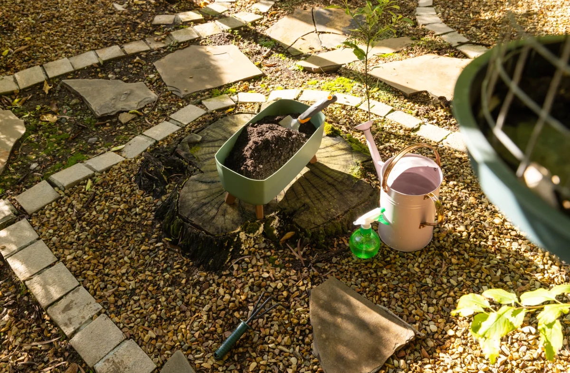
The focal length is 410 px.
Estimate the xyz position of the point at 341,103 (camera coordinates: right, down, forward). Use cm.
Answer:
(47, -70, 341)

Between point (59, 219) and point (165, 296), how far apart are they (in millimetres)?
993

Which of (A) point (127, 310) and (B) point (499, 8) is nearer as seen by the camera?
(A) point (127, 310)

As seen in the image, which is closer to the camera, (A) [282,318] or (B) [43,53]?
(A) [282,318]

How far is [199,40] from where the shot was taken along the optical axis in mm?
4402

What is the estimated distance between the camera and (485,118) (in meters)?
0.76

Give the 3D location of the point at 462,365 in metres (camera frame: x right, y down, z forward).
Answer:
(0.85, 0.86, 1.94)

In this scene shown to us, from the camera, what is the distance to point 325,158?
2.79 m

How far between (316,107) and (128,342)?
5.41 ft

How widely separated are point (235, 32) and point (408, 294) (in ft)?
11.3

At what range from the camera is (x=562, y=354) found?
194cm

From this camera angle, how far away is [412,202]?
2113 mm

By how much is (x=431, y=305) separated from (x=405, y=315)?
0.52 feet

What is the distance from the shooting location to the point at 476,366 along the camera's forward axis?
1926mm

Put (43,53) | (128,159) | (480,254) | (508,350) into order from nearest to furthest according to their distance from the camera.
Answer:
(508,350) < (480,254) < (128,159) < (43,53)

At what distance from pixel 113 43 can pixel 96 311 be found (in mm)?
3111

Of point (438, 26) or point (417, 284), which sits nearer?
point (417, 284)

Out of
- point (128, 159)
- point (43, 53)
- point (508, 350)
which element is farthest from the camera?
point (43, 53)

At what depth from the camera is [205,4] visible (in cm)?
496

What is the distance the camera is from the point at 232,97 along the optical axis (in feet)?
11.7

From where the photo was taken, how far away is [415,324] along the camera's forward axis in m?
2.11

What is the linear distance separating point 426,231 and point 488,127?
5.42ft

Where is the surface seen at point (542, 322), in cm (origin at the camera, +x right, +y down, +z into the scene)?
(71, 38, 112)
